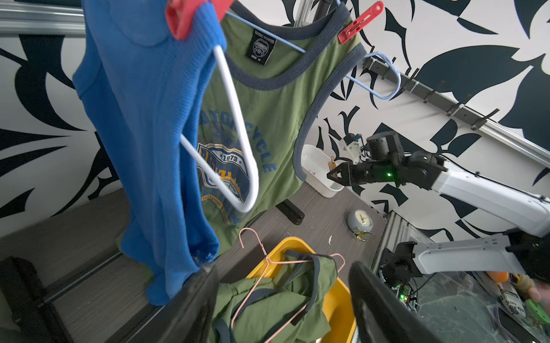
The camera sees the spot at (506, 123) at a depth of 55.6cm.
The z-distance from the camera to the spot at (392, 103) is 70.1cm.
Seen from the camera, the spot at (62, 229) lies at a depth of 45.6cm.
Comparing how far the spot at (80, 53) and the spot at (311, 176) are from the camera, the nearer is the spot at (80, 53).
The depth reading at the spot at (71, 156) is 44.3cm.
